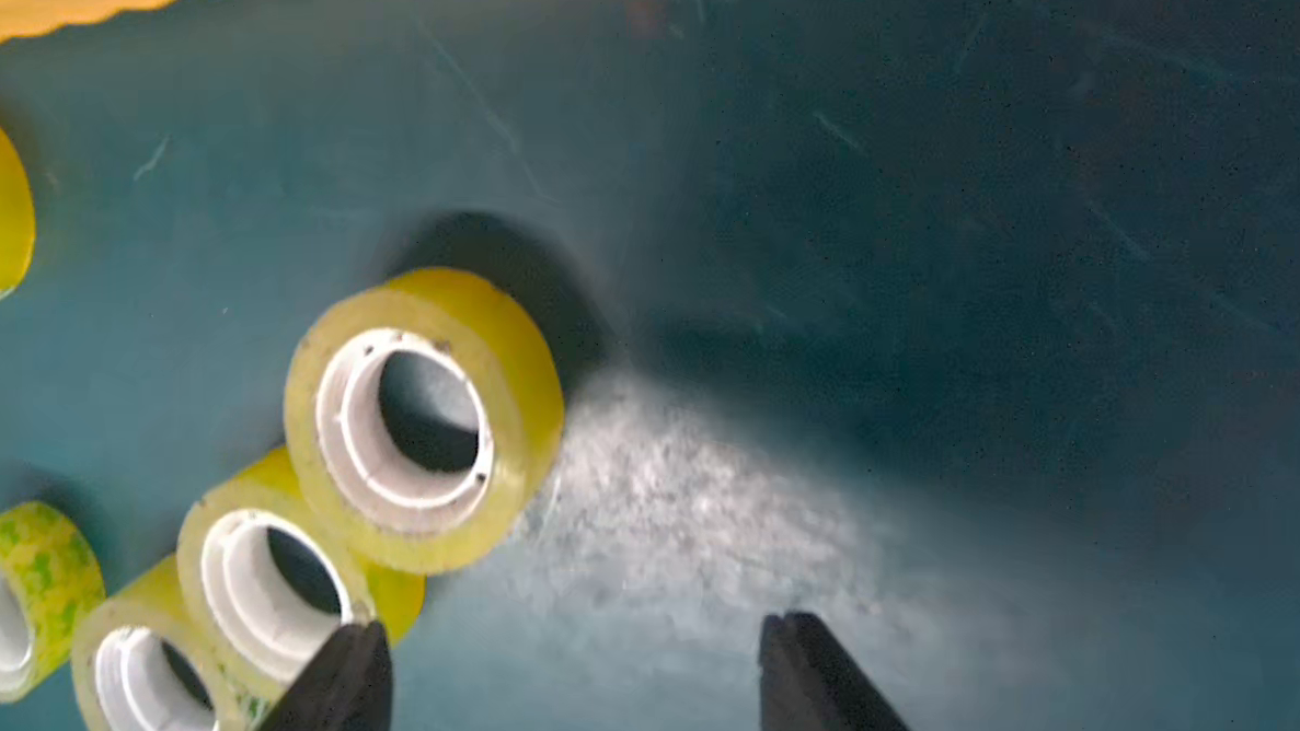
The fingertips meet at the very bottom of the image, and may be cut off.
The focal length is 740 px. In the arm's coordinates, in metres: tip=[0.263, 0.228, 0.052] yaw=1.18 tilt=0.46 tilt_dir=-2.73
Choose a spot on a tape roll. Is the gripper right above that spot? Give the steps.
Tape roll: at (424, 418)
Going straight down, the gripper lands at: (636, 531)
Error right in the image ≈ -0.043 m
Error up in the image ≈ 0.015 m
Image right, in the arm's axes = (cos(yaw), sin(yaw)) = (cos(1.18), sin(1.18)) = (0.381, 0.925)
Image up, in the arm's axes = (-sin(yaw), cos(yaw)) = (-0.925, 0.381)
Move = error right * image right + error up * image up = -0.043 * (0.381, 0.925) + 0.015 * (-0.925, 0.381) = (-0.030, -0.034) m
Goal = tip + move = (0.263, 0.228) + (-0.030, -0.034) = (0.233, 0.194) m
Distance to move = sqrt((-0.030)^2 + (-0.034)^2) = 0.045 m
Lined up (within 0.02 m)? 0.045 >= 0.02, so no
